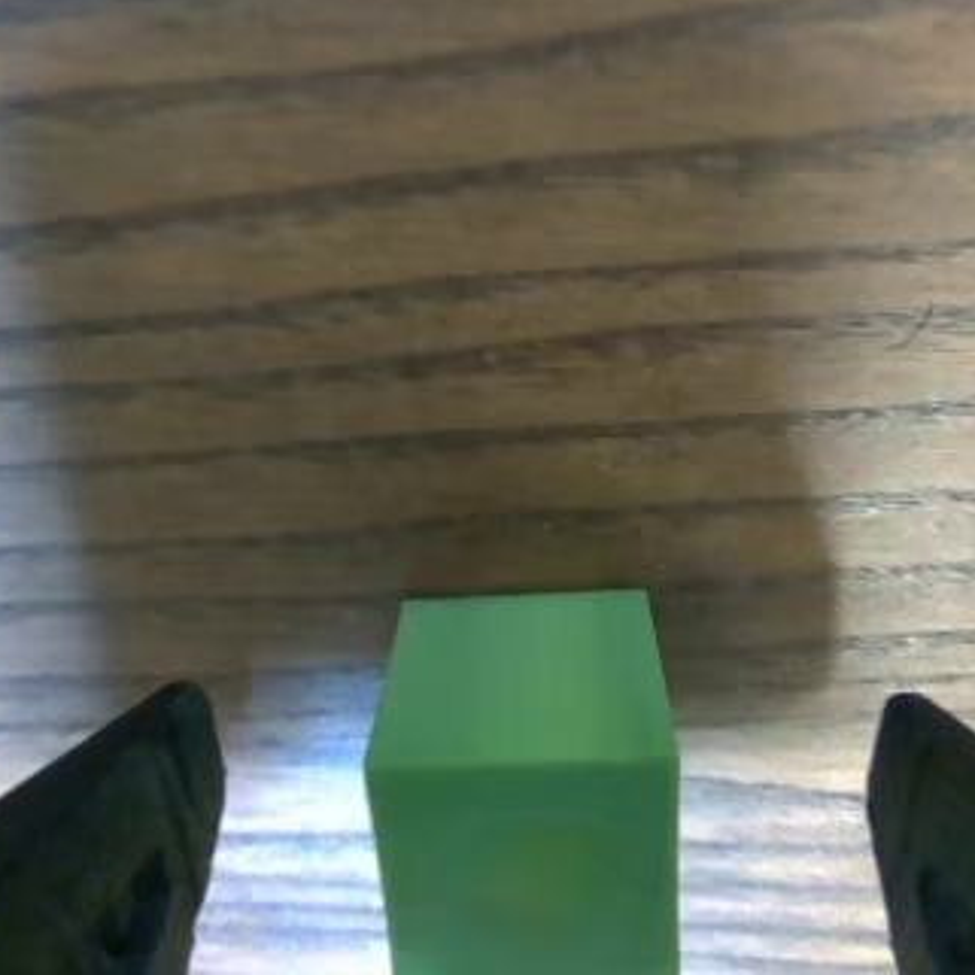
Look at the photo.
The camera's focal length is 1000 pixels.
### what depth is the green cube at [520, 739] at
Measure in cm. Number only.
8.4

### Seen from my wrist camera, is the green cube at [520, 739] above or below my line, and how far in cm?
1.2 up

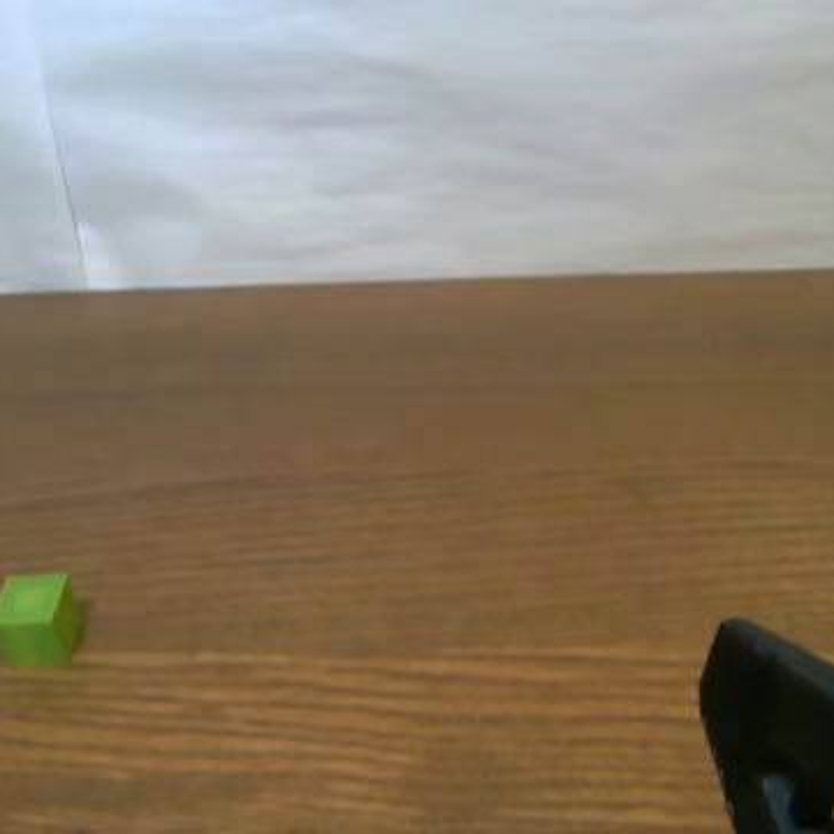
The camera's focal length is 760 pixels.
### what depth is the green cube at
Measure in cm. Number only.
30.7

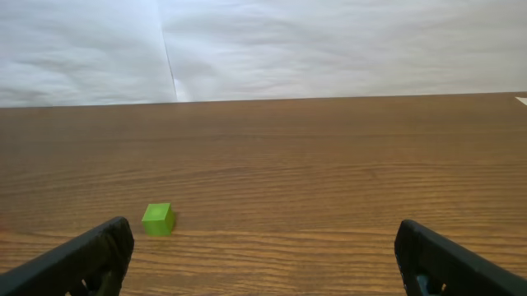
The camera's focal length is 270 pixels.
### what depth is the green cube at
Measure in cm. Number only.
30.7

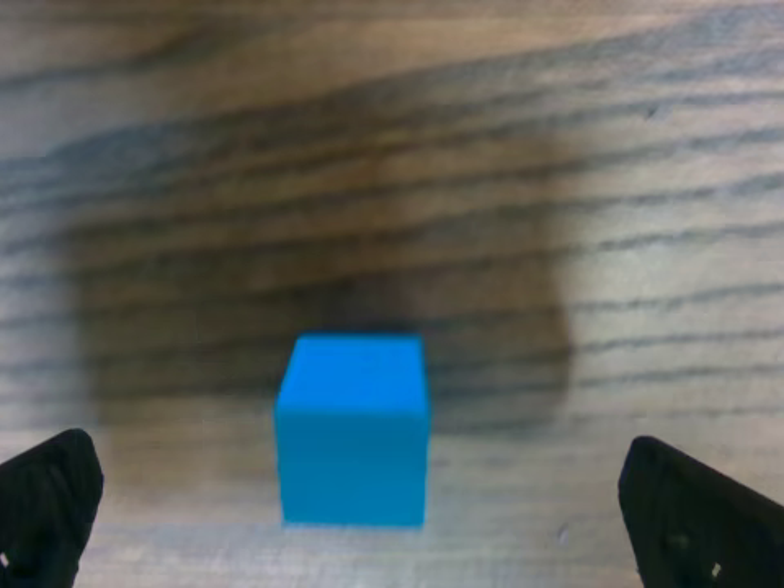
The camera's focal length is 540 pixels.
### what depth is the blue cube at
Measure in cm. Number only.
8.9

